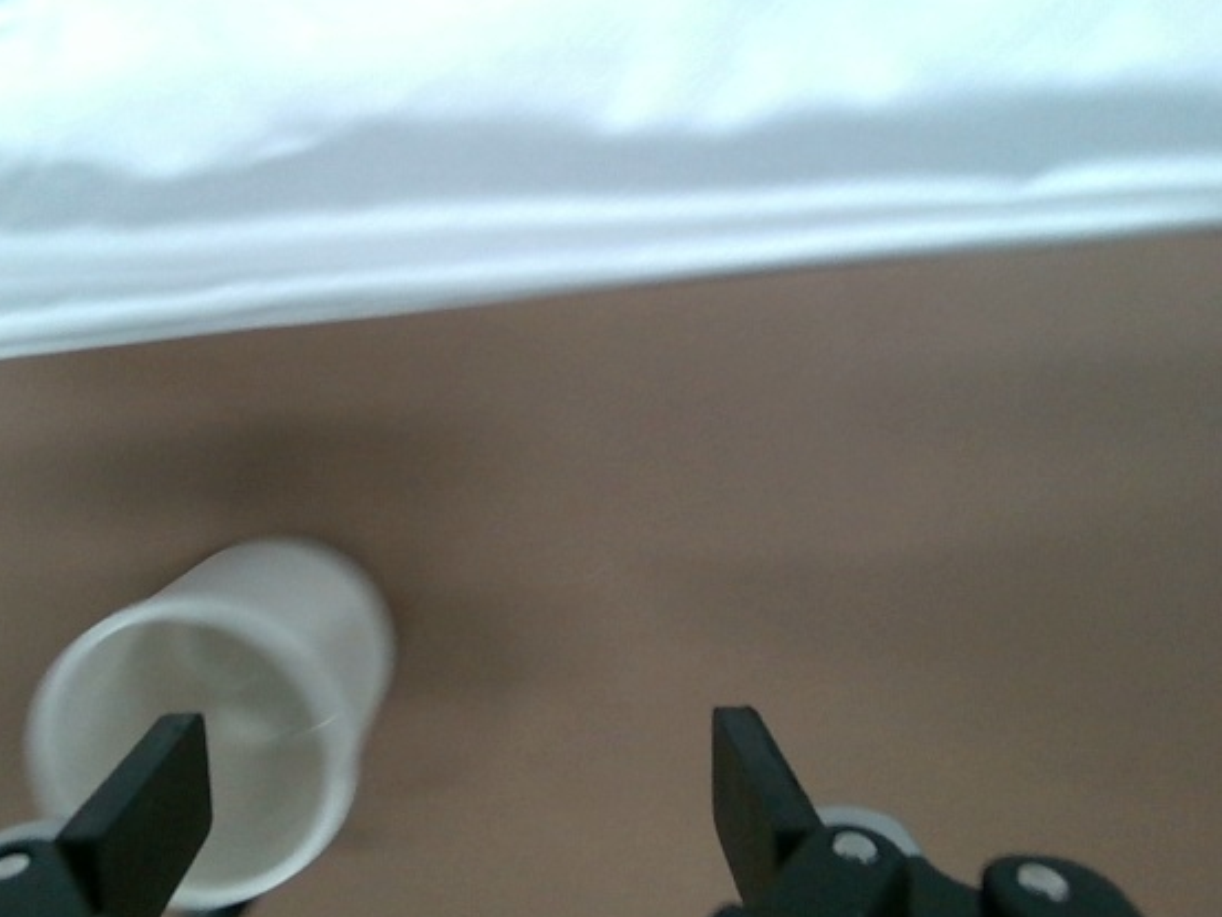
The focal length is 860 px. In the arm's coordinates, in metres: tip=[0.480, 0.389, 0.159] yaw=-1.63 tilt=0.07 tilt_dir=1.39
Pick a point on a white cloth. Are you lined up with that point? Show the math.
White cloth: pixel (120, 109)
Where the gripper would land: (518, 524)
Offset right in the image ≈ -0.140 m
Offset up in the image ≈ 0.154 m
Image right, in the arm's axes = (cos(yaw), sin(yaw)) = (cos(-1.63), sin(-1.63)) = (-0.059, -0.998)
Image up, in the arm's axes = (-sin(yaw), cos(yaw)) = (0.998, -0.059)
Move = offset right · image right + offset up · image up = -0.140 · (-0.059, -0.998) + 0.154 · (0.998, -0.059) = (0.162, 0.131) m
Goal = tip + move = (0.480, 0.389) + (0.162, 0.131) = (0.642, 0.520) m
Length of the move = √(0.162² + 0.131²) = 0.208 m
Lined up (within 0.02 m)? 0.208 ≥ 0.02, so no
